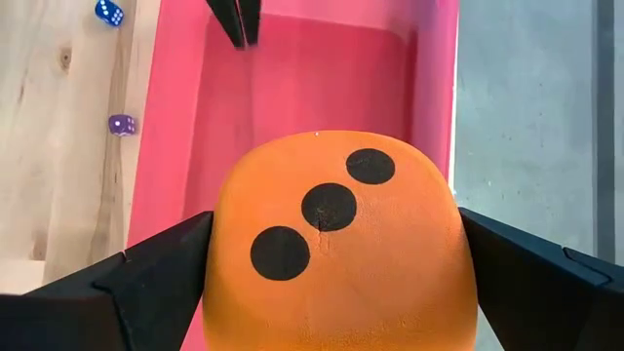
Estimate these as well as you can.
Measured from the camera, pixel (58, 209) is 23.7 cm away.
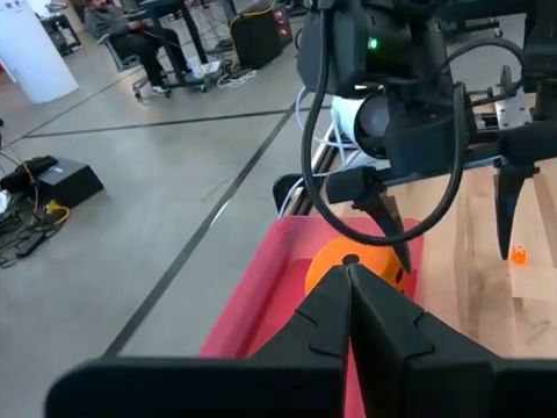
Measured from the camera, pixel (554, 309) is 34.1 cm away.
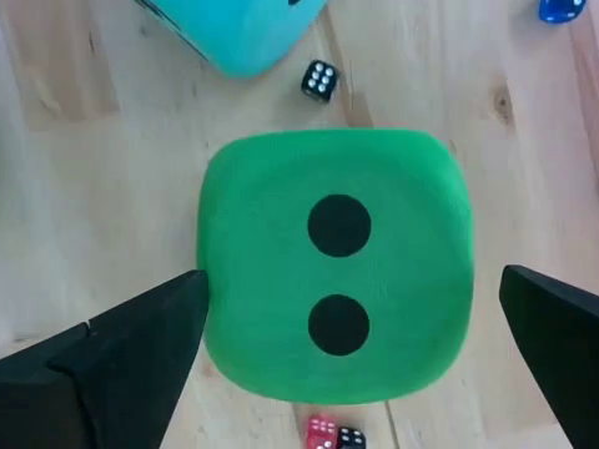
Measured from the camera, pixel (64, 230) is 19.5 cm away.
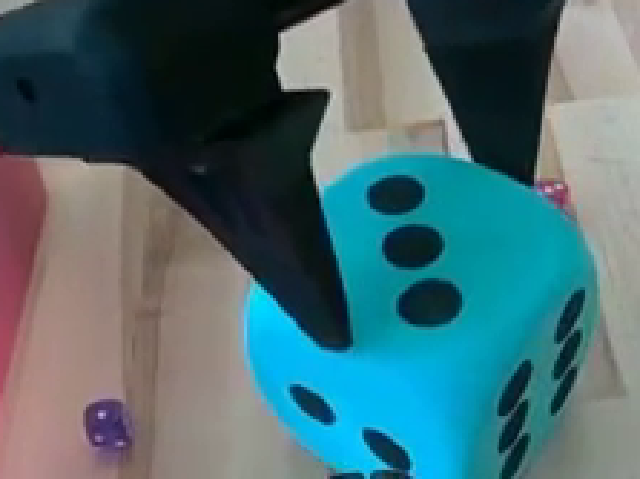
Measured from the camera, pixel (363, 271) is 25.6 cm away.
